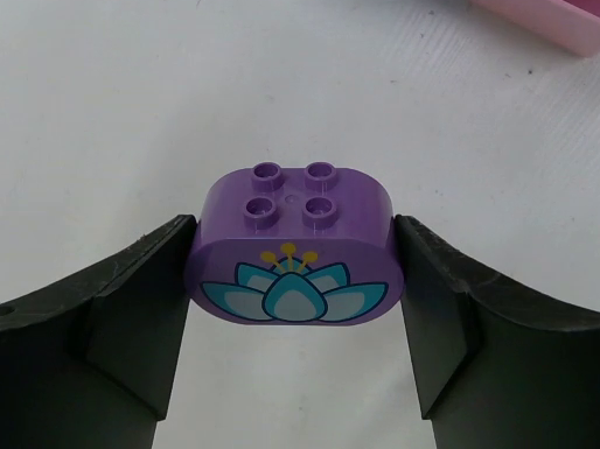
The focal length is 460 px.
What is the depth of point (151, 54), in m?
0.331
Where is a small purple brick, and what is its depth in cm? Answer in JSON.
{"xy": [293, 247], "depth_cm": 12.0}
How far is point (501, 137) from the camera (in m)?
0.250
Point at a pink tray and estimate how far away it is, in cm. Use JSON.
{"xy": [545, 0], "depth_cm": 17.6}
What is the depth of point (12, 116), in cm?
39.3
